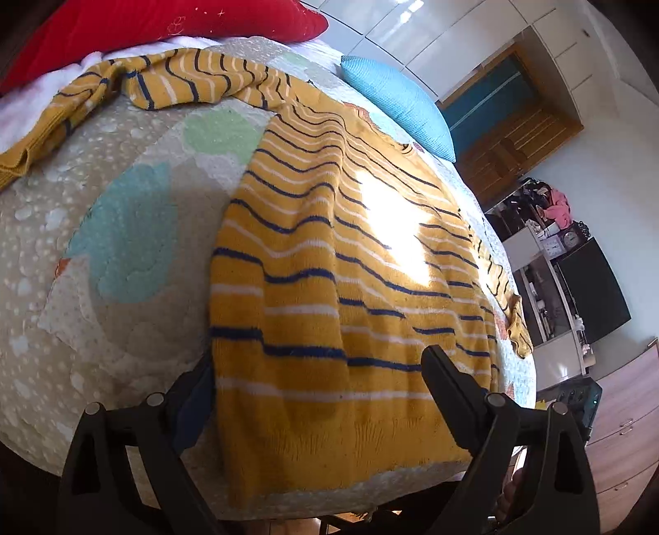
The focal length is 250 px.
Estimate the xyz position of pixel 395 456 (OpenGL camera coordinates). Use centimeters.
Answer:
(4.2, -11.1, -12.2)

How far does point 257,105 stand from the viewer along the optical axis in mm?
236

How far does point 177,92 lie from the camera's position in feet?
0.49

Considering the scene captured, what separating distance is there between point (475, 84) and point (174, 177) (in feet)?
11.49

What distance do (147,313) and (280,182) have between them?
132mm

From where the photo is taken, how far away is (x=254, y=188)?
161 millimetres

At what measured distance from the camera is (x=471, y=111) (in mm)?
2348

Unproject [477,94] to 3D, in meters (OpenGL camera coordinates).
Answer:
(1.877, 2.252, -2.121)

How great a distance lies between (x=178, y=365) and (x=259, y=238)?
0.08 metres

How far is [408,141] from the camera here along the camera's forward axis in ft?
1.77

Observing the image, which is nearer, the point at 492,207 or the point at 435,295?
the point at 435,295

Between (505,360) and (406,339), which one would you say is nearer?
(406,339)

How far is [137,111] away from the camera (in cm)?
13.1

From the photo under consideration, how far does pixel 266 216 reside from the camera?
0.15 meters

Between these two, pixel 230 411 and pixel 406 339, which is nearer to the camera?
pixel 230 411

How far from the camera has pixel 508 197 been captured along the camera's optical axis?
1.94 metres

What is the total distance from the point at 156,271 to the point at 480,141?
3.71m
